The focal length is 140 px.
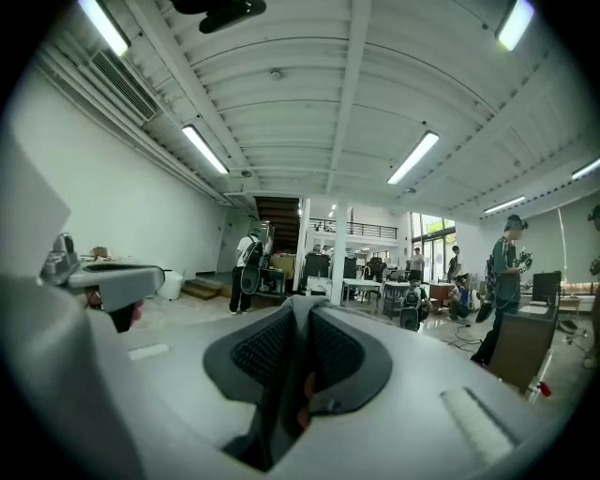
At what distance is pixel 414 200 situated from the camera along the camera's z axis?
9.961 ft

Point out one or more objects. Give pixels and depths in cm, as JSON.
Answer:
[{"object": "person", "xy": [238, 280], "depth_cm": 225.1}]

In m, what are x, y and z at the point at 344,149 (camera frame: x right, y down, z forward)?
(0.673, -1.401, 1.995)

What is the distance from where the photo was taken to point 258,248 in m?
2.44

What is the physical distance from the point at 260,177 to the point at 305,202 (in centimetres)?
135.1

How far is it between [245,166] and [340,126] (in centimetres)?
187.6

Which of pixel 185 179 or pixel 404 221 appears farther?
pixel 404 221

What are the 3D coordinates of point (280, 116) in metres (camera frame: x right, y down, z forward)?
(-0.280, -1.585, 1.517)

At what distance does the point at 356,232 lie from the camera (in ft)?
16.55

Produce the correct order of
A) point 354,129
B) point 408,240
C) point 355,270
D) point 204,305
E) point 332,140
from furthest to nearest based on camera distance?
point 408,240, point 355,270, point 204,305, point 332,140, point 354,129

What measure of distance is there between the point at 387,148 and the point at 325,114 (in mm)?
1075

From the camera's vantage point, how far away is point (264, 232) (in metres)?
3.42

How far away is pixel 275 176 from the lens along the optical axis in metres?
3.02

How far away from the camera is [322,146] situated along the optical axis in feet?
6.58

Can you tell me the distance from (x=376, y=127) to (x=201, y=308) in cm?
394.6

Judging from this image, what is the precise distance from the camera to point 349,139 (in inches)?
69.60

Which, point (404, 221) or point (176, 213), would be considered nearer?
point (176, 213)

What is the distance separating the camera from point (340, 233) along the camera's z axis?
3.09 meters
